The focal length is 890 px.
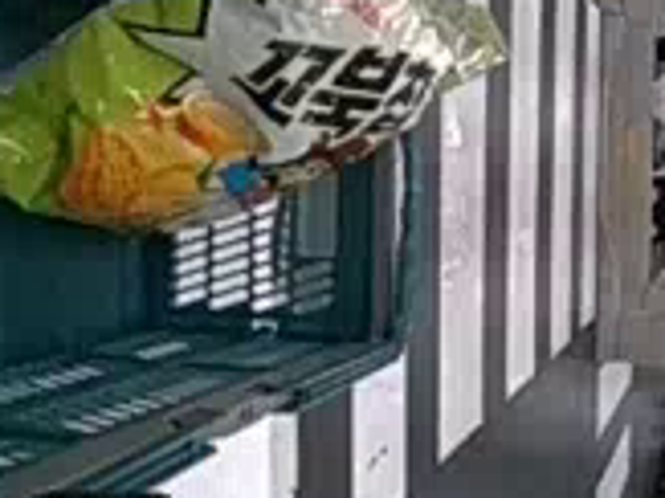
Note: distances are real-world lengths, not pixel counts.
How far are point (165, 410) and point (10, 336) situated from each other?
13.3cm

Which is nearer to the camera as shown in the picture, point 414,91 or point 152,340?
point 414,91

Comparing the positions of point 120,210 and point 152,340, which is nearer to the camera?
point 120,210

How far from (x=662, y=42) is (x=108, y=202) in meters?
8.975

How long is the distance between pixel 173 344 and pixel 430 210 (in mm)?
2676

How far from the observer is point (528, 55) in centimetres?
426.2

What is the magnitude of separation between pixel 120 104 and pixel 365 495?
8.105 ft

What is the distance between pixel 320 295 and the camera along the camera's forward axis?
510 millimetres

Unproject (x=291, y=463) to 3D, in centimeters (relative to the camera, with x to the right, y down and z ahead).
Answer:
(-9.1, 53.9, 231.2)

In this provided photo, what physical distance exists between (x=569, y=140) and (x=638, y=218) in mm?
2009

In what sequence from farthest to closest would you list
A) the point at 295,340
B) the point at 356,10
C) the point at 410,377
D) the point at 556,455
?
the point at 556,455
the point at 410,377
the point at 295,340
the point at 356,10

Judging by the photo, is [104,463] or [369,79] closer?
[104,463]

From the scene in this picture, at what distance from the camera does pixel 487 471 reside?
393.1 centimetres

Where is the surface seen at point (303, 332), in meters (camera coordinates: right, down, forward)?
(-0.014, 0.047, 0.512)

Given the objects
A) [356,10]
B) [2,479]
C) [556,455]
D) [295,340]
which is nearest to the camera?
[2,479]

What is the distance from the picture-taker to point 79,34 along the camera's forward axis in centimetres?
38.4

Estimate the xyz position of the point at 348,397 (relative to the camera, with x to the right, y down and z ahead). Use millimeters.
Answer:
(57, 426, 2591)

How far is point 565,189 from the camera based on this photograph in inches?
204.75

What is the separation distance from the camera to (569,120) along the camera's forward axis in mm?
5201

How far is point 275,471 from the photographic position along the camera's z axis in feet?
7.310

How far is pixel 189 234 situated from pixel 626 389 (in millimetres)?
8080

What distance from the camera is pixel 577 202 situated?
5572mm

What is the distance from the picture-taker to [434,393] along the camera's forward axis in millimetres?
3250
